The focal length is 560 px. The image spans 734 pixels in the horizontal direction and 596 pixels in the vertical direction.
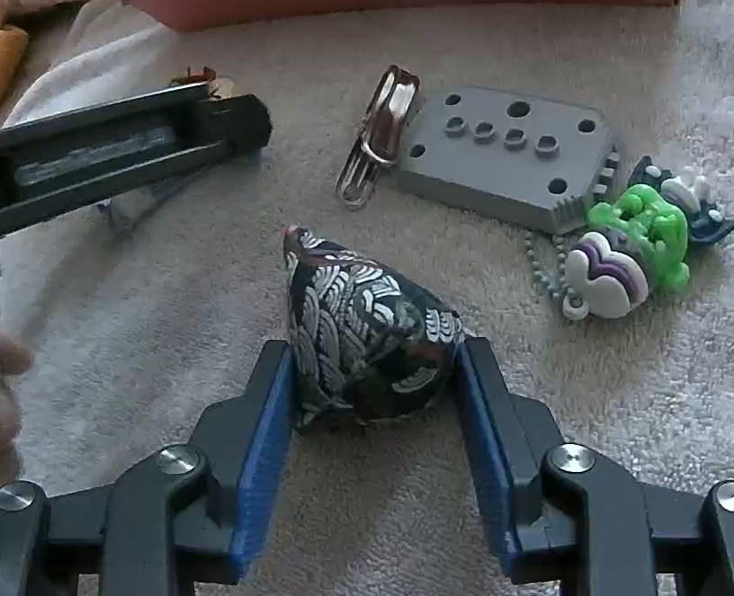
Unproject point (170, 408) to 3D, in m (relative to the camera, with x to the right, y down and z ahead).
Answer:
(-0.059, 0.035, 0.159)

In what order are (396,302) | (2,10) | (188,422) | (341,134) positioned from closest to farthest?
(396,302) → (188,422) → (341,134) → (2,10)

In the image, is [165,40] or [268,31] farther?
[165,40]

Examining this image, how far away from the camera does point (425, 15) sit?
8.14 inches

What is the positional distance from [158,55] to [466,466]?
0.28m

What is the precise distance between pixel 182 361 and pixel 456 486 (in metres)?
0.09

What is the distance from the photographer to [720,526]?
0.209 feet

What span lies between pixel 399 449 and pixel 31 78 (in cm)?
47.9

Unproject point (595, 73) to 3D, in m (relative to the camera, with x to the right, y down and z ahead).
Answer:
(0.076, -0.072, 0.160)

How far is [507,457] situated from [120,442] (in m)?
0.13

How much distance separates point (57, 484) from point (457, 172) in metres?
0.17

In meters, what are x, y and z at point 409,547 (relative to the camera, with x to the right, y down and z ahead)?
(0.009, 0.057, 0.116)

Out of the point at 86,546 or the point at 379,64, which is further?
the point at 379,64

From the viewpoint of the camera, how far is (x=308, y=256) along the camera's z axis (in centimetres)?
12.4

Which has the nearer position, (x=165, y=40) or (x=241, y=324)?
(x=241, y=324)

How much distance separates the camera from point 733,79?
13.8cm

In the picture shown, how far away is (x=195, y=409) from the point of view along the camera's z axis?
155mm

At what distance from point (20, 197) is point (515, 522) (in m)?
0.11

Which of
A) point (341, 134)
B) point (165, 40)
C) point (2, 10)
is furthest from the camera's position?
point (2, 10)

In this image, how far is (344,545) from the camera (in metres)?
0.12

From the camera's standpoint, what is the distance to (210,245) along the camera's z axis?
18.6cm

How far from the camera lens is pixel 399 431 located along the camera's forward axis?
131mm

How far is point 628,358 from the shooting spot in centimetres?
11.7
